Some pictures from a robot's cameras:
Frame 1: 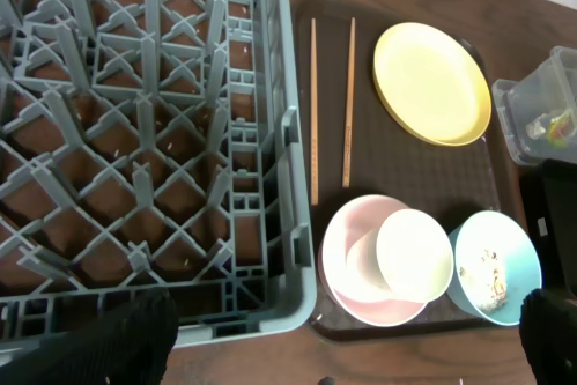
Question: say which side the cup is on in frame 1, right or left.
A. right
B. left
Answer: A

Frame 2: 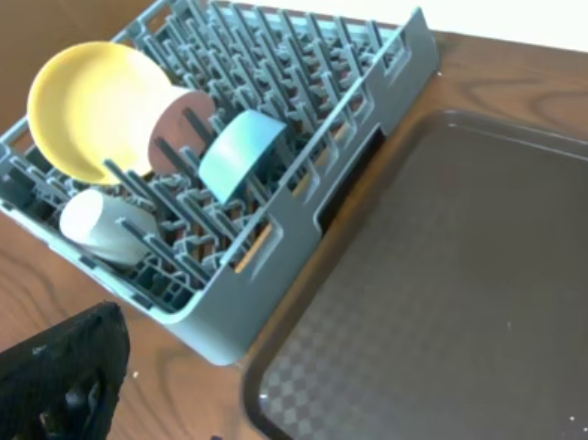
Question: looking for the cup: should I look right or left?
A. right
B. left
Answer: B

